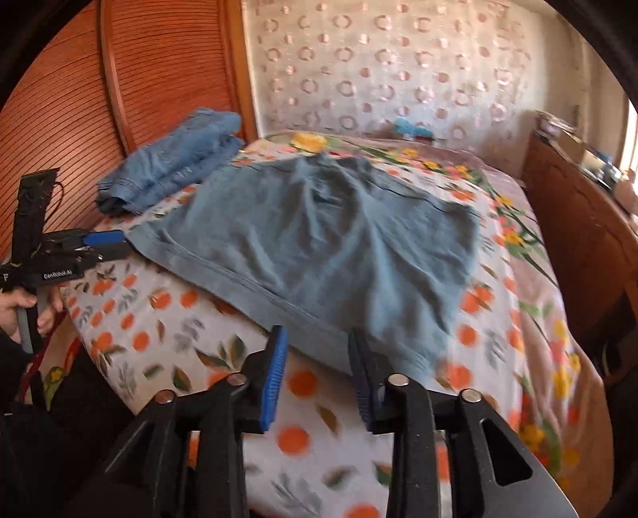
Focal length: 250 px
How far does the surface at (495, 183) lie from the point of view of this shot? 0.923 metres.
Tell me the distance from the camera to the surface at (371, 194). 0.306 metres.
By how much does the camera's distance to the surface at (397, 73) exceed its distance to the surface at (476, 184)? 0.476 metres.
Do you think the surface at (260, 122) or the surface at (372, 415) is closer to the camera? The surface at (372, 415).
